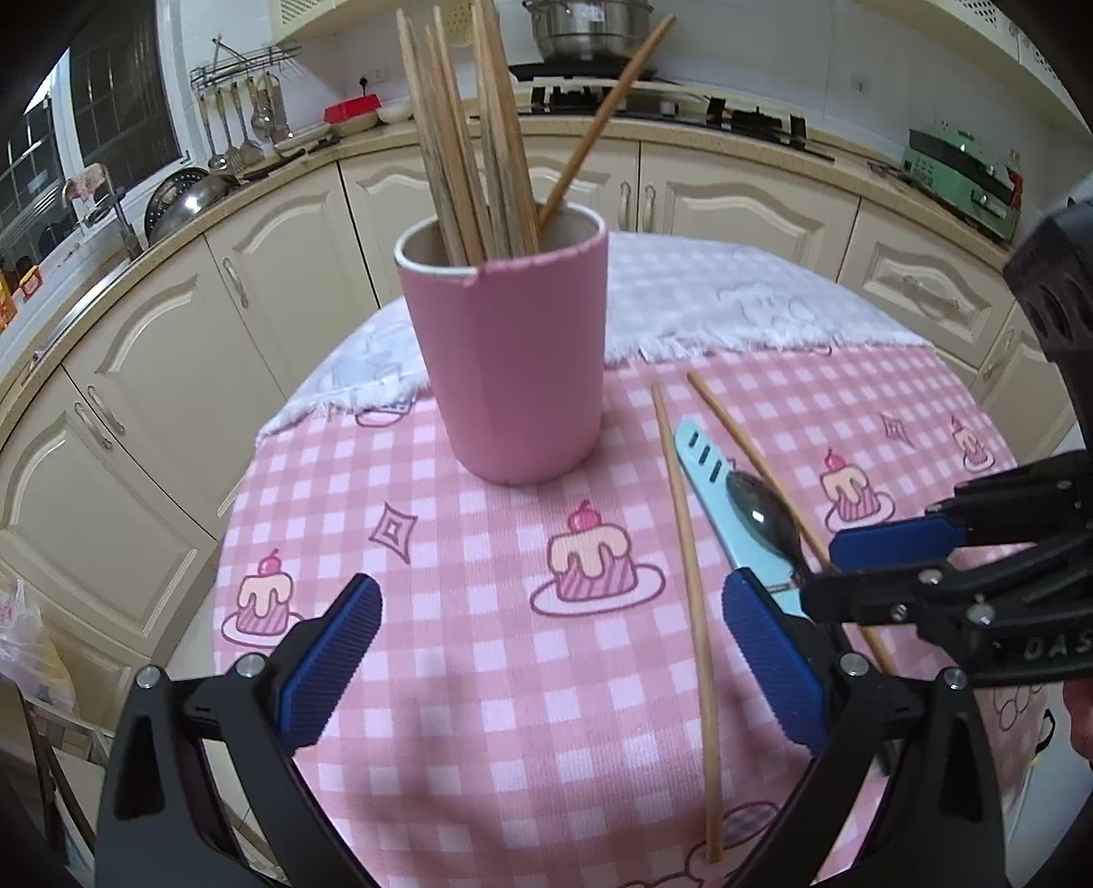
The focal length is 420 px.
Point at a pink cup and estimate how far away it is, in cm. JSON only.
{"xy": [510, 334], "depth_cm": 13.3}
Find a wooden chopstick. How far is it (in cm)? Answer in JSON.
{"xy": [696, 602], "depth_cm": 15.6}
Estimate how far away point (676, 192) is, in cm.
63.2
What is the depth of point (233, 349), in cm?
78.1
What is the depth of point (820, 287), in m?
0.312
